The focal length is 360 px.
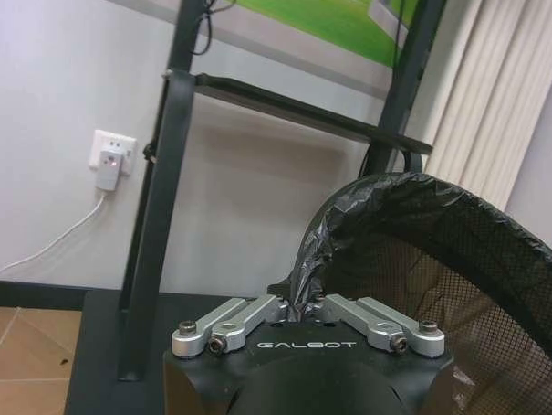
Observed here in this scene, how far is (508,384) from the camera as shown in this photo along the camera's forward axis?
263 millimetres

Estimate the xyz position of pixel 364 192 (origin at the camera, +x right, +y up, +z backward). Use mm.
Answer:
(60, 10, -243)

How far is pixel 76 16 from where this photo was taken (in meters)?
0.709

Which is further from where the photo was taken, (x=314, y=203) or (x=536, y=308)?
(x=314, y=203)

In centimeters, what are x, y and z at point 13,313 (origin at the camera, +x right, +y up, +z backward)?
(-58.6, -23.5, -79.5)

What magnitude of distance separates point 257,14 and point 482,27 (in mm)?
547

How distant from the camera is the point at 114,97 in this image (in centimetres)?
77.0

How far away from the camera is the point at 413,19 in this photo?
853 mm

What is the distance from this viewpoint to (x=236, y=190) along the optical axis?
92.3 cm

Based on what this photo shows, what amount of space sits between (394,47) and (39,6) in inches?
32.29

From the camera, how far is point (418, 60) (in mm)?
857

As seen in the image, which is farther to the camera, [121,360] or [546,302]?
[121,360]

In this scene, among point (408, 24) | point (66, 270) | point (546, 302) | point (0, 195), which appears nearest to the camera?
point (546, 302)

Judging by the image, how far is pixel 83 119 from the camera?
2.501 feet

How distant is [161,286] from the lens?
3.023 ft

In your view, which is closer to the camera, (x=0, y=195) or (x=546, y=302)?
(x=546, y=302)

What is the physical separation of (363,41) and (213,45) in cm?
39.2

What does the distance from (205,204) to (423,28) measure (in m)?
0.671

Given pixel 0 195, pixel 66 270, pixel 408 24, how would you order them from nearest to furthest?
1. pixel 0 195
2. pixel 66 270
3. pixel 408 24

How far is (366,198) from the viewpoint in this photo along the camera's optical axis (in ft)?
0.790

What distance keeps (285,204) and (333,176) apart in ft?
0.521

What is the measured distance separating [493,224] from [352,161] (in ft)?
2.514

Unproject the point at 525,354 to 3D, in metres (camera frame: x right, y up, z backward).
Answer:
(0.184, -0.108, -0.261)
